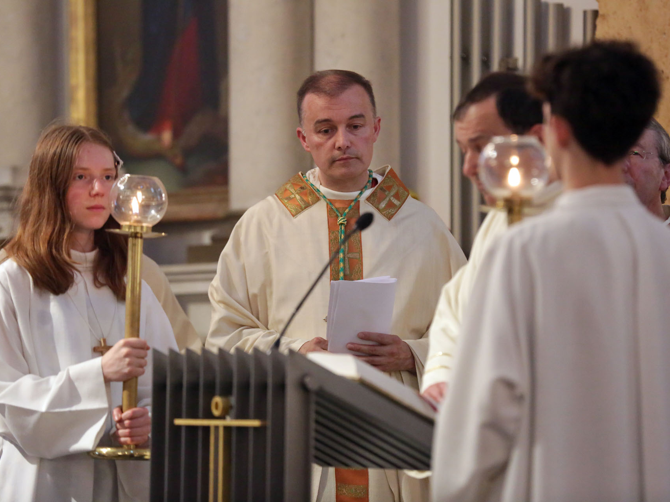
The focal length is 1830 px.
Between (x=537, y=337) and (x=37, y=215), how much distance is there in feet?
11.1

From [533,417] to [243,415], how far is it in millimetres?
912

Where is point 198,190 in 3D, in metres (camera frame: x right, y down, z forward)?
(-0.97, -0.43, 12.89)

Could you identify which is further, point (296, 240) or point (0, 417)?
point (296, 240)

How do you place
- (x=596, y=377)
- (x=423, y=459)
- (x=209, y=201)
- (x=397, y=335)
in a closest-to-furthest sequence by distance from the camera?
1. (x=596, y=377)
2. (x=423, y=459)
3. (x=397, y=335)
4. (x=209, y=201)

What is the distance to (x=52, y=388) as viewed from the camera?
19.2 feet

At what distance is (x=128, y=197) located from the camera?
5127 mm

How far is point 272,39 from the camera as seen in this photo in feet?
39.8

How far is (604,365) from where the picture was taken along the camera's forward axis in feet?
11.1

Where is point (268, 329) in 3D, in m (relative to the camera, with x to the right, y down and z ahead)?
(-0.27, 0.31, 7.31)

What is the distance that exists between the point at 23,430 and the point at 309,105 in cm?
212

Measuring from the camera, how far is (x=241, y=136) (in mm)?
12361

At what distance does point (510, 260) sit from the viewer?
3.43 metres

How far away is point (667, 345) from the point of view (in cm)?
348

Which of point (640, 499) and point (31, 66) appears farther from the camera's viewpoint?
point (31, 66)

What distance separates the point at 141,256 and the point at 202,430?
1.18 meters

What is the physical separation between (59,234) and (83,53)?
24.4 feet

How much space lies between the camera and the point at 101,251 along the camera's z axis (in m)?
6.67

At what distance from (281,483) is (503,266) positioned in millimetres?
848

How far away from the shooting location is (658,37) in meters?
7.96

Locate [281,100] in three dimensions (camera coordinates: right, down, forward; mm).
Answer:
(-353, -998, 12071)

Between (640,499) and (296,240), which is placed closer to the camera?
(640,499)

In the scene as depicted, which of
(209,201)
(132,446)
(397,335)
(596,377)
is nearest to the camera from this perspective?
(596,377)
